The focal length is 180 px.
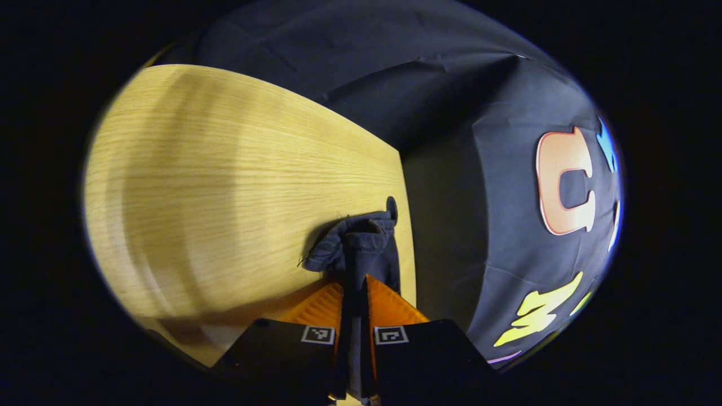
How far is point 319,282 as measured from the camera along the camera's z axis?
13.4 cm

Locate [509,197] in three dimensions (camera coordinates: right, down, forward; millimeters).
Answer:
(326, -22, 295)

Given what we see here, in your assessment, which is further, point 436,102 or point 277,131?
point 436,102

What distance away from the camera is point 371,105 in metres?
0.400

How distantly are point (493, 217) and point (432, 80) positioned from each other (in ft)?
1.297

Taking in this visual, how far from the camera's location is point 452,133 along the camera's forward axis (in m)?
0.338

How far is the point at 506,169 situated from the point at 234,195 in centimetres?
44.4

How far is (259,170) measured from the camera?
0.096m

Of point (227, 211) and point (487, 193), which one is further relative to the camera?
point (487, 193)

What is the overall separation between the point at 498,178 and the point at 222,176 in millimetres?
436

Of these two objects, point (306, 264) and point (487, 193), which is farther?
point (487, 193)

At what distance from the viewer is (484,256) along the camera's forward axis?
1.104 ft

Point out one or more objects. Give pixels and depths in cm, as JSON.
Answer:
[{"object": "cuffs", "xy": [355, 242], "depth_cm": 13.7}]

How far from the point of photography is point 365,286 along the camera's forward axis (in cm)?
12.1

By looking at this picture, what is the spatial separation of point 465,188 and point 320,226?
33.7 cm

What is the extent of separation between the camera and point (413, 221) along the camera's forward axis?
0.442 metres

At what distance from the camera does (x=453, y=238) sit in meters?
0.378

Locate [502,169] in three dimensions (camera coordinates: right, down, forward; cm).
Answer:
(30.6, -9.0, 29.3)
